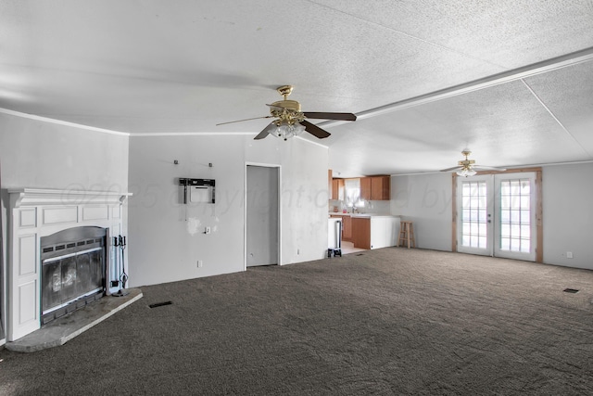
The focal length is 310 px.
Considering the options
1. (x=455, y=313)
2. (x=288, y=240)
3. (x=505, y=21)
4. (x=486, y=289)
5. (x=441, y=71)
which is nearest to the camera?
(x=505, y=21)

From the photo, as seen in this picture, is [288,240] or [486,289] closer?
[486,289]

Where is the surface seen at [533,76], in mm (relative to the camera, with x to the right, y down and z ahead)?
(2099, -1076, 2732)

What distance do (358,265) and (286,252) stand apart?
159cm

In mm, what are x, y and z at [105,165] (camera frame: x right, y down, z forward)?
(-2867, -486, 4617)

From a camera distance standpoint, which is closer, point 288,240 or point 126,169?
point 126,169

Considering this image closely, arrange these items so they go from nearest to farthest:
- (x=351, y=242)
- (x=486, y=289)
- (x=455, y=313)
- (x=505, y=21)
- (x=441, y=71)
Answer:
(x=505, y=21) → (x=441, y=71) → (x=455, y=313) → (x=486, y=289) → (x=351, y=242)

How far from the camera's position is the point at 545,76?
2.72m

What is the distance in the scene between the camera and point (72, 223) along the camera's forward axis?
3.87 m

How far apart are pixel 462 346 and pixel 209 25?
3480 millimetres

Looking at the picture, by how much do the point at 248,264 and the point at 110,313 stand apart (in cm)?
292

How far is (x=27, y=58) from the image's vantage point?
216 centimetres

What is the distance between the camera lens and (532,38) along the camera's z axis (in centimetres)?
212

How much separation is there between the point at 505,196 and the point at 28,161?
373 inches

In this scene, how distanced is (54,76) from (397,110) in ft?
11.8

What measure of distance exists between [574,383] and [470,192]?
6841mm

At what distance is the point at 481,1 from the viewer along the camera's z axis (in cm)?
170

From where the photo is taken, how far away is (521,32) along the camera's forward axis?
2039 mm

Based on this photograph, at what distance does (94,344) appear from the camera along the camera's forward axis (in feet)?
9.96

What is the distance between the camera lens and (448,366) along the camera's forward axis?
8.64 feet

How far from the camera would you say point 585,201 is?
6.70 meters

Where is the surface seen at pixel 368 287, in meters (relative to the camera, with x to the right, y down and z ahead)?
(1.19, 1.47, 5.09)

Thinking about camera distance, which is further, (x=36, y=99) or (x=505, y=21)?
(x=36, y=99)
